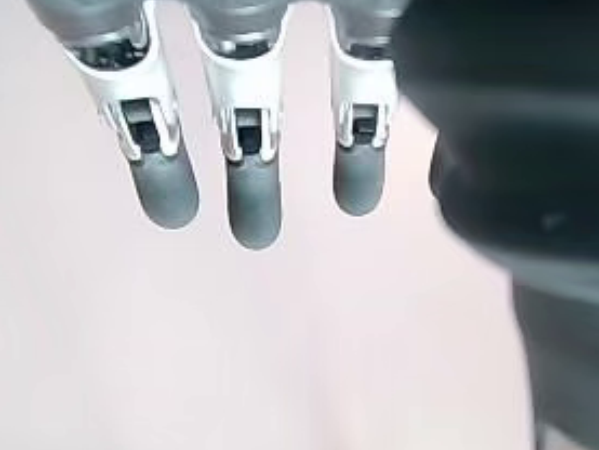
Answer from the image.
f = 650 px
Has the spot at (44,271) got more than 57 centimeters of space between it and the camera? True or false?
False.
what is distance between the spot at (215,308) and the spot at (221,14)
49.6 centimeters.
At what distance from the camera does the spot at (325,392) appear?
64.8 centimeters.
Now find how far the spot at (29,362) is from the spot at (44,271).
6.4 centimeters.
